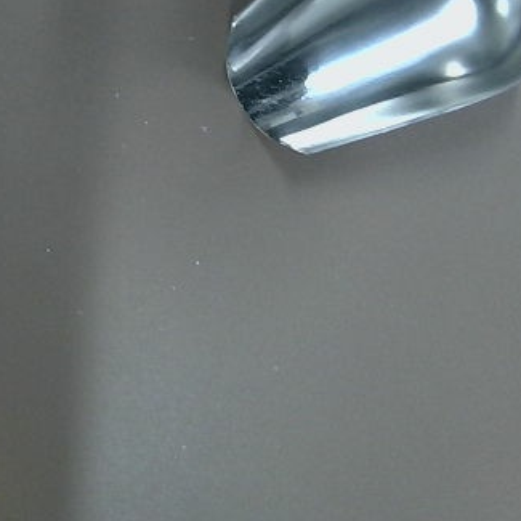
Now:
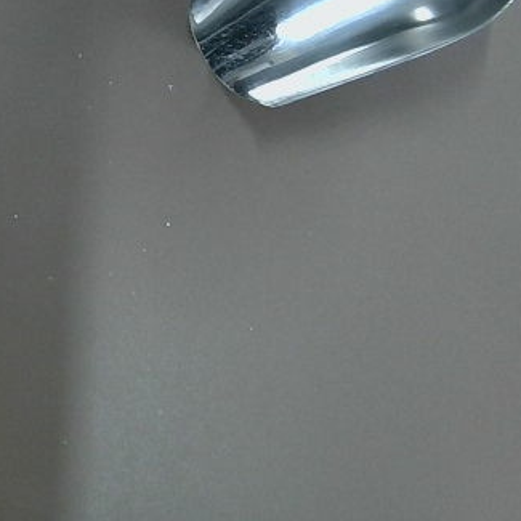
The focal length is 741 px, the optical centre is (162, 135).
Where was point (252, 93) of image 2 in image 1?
[285, 139]
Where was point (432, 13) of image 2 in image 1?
[463, 69]
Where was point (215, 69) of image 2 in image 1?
[249, 113]
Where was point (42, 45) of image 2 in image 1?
[80, 84]
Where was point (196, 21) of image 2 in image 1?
[232, 69]
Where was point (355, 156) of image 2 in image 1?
[383, 203]
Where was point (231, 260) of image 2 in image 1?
[258, 301]
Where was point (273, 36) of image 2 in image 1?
[307, 83]
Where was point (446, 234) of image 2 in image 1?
[470, 284]
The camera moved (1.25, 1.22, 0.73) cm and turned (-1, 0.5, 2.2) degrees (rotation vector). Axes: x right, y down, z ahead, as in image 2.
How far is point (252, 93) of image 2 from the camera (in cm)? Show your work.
Same point in image 1: (285, 139)
Lens distortion: small
Corrected for the turn = (285, 139) rotated by (1, -0.5, -2.2) degrees = (278, 121)
Parallax in y = 121 - 93 = 28 px
Pixels from centre = 121 - 135 = -14 px
Depth = (focal length * move down - pixels from centre * move ahead) / parallax = (741 * 1.22 - (-14) * 0.73) / 28 = (904.02 - (-10.22)) / 28 = 914.24 / 28 = 32.7 cm
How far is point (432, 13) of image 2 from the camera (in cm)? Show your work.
Same point in image 1: (463, 69)
Lens distortion: small
Corrected for the turn = (463, 69) rotated by (1, -0.5, -2.2) degrees = (453, 45)
Parallax in y = 45 - 13 = 32 px
Pixels from centre = 45 - 135 = -90 px
Depth = (focal length * move down - pixels from centre * move ahead) / parallax = (741 * 1.22 - (-90) * 0.73) / 32 = (904.02 - (-65.7)) / 32 = 969.72 / 32 = 30.3 cm
